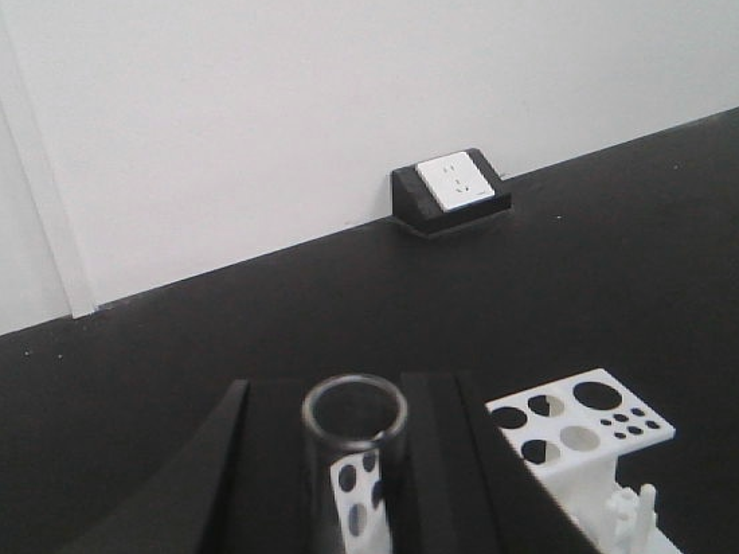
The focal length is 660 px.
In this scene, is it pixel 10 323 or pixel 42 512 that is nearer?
pixel 42 512

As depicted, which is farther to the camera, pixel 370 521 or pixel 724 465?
pixel 724 465

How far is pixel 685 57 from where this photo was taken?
3.692 ft

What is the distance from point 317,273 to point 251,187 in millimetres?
138

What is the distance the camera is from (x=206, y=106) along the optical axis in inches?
29.75

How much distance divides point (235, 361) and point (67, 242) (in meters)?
0.247

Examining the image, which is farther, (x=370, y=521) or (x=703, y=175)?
(x=703, y=175)

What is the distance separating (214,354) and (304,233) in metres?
0.263

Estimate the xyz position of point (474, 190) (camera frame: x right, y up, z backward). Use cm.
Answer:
(14.6, 12.0, -91.4)

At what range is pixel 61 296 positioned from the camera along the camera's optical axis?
0.760 m

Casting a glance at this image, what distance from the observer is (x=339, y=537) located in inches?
3.94

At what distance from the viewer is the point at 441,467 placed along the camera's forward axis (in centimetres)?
9.8

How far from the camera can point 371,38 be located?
0.823 m

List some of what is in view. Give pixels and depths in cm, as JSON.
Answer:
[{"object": "white rack", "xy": [583, 459], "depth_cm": 40.4}]

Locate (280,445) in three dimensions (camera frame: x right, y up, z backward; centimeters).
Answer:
(-1.4, -2.6, -10.3)

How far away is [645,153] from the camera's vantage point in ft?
3.553

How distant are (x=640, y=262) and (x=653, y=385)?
23.1cm

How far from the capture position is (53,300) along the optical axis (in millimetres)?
758
